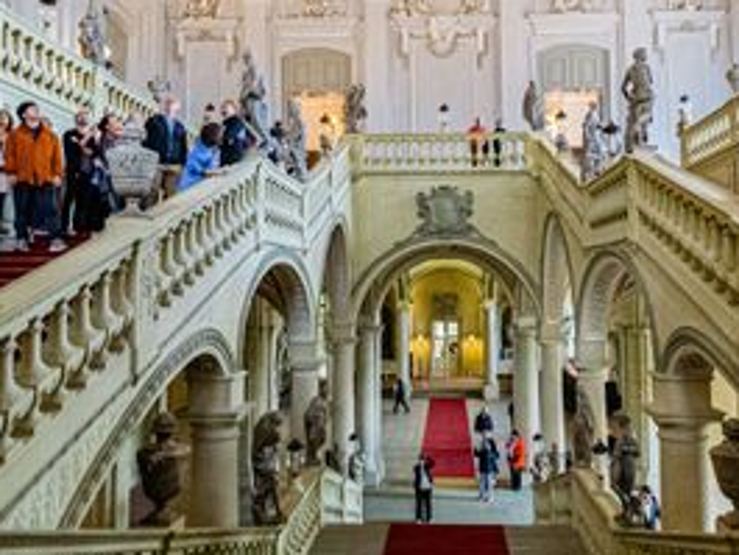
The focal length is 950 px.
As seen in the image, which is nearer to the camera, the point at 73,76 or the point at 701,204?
the point at 701,204

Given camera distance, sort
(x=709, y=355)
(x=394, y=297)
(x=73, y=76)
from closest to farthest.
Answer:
(x=709, y=355) → (x=73, y=76) → (x=394, y=297)

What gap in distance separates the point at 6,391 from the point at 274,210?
21.5 ft

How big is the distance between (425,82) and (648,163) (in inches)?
500

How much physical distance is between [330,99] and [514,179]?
20.0ft

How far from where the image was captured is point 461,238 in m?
17.4

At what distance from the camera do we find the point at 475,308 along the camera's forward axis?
31.9 m

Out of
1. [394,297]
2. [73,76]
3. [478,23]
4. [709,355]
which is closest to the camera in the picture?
[709,355]

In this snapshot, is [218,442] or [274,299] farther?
[274,299]

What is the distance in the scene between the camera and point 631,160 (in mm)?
10165

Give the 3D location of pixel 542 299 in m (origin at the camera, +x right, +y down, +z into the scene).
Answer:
(3.15, 0.39, 17.11)

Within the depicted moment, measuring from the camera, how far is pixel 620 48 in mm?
21063

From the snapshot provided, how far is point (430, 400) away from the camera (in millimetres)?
28467

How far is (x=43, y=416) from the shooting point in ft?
16.2

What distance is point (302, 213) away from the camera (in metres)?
12.5

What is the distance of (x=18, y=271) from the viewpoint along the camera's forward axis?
7.71 metres

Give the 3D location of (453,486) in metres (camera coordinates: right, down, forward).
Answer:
(1.67, 4.10, 18.86)

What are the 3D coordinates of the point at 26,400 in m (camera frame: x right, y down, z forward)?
(-1.66, 0.59, 4.77)

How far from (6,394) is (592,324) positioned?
11.2 m

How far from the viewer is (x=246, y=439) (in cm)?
1605

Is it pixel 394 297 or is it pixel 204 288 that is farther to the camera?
pixel 394 297

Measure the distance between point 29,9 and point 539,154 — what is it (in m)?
8.98

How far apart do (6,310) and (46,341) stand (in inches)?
33.1
